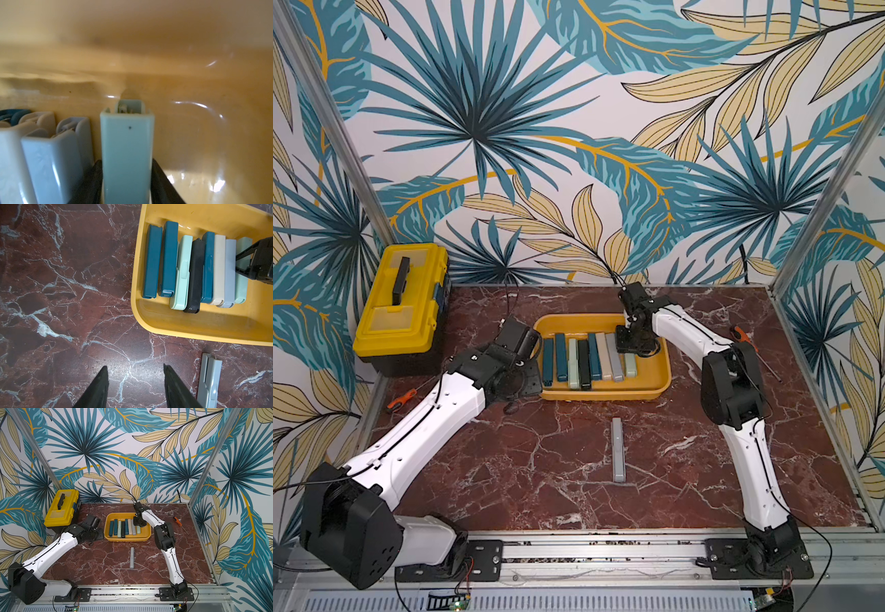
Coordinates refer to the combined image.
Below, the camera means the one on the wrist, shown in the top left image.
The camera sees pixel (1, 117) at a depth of 7.6 centimeters.
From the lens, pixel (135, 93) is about 8.5 centimeters away.
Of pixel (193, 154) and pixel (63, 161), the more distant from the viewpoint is pixel (193, 154).
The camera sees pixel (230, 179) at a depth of 9.7 centimeters.
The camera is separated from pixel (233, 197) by 10.0 centimeters.
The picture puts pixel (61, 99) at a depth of 8.7 centimeters.
